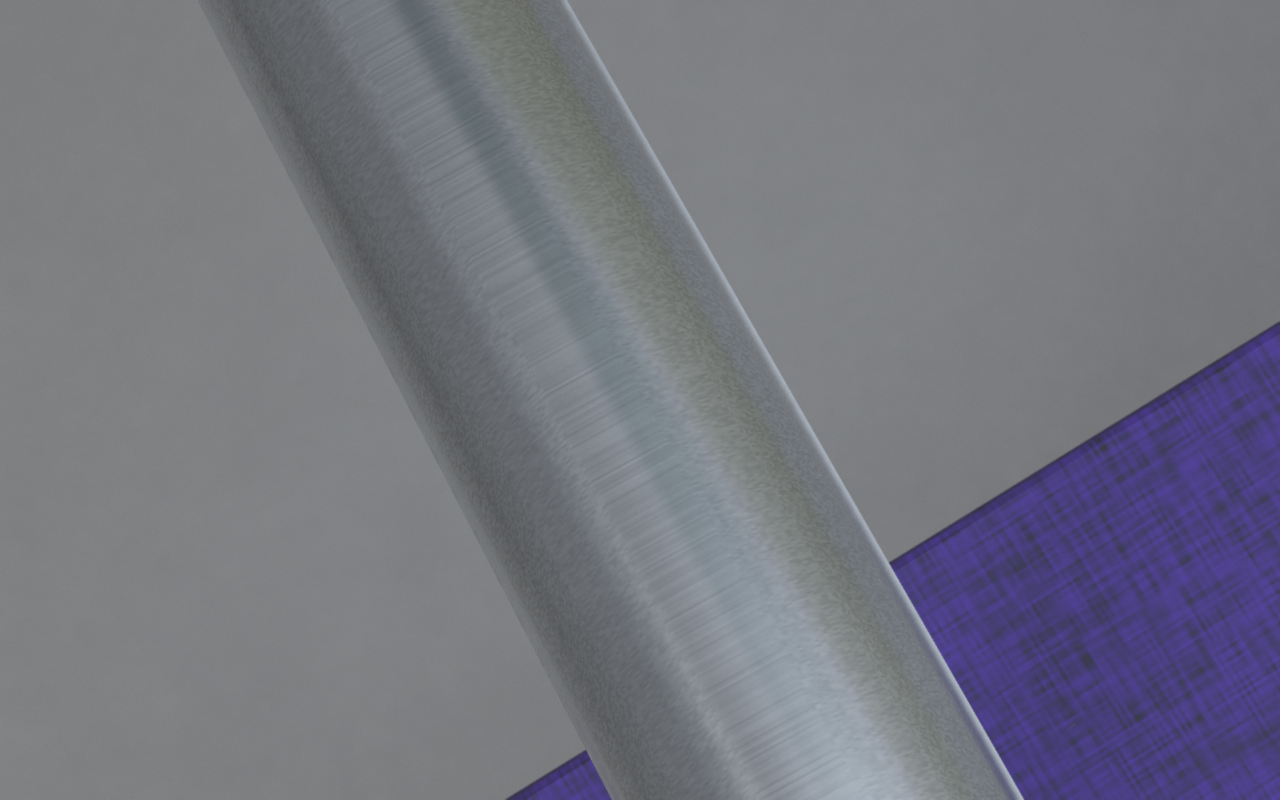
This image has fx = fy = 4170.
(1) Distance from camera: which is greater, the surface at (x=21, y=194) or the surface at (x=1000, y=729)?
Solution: surface at (x=21, y=194)
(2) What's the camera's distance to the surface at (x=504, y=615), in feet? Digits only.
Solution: 6.8
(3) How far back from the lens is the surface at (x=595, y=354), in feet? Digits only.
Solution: 1.6
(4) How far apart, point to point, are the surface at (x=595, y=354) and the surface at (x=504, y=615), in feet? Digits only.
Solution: 5.2
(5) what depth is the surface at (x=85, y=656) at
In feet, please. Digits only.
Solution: 6.8
